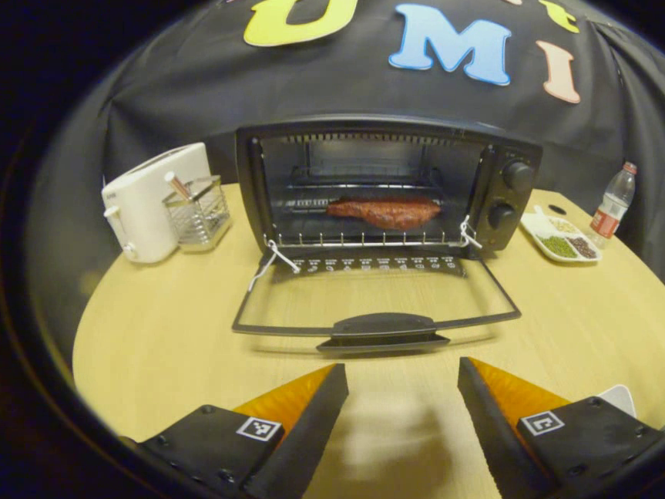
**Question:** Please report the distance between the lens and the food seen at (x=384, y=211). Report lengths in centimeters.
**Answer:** 29.2 cm or so.

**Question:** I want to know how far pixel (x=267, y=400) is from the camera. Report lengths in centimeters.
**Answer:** Depth: 10.0 cm.

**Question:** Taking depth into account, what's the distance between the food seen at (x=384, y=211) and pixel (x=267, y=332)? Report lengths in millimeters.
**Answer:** Roughly 202 mm.

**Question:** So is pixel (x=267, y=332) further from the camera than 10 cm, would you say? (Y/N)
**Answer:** Y

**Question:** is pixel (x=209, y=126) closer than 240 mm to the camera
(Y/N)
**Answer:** N

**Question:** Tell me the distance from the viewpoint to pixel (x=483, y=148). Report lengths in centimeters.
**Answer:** That's 21.2 cm.

